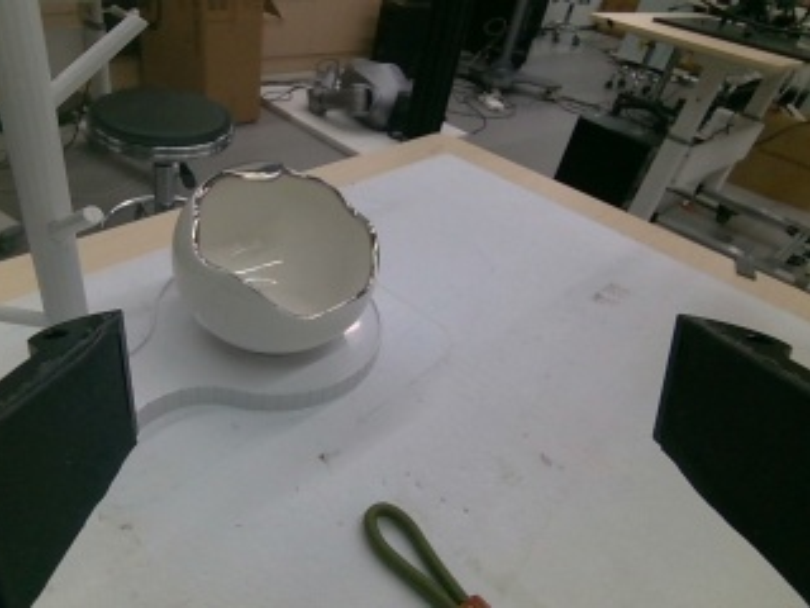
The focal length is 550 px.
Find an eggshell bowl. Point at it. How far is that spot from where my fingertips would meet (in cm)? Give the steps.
Where the fingertips would meet: pixel (386, 340), depth: about 11.4 cm
Eggshell bowl: pixel (277, 259), depth: about 40.3 cm
Ahead = object depth - fingertip depth = 40.3 - 11.4 = 28.9 cm
Right of the fingertips: about -5.5 cm
Down from the fingertips: about -4.0 cm
Distance = sqrt(ahead^2 + right^2 + down^2) = sqrt(28.9^2 + (-5.5)^2 + (-4.0)^2) = 29.7 cm
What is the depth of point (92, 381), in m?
0.074
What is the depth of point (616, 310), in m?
0.509
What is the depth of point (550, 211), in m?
0.662
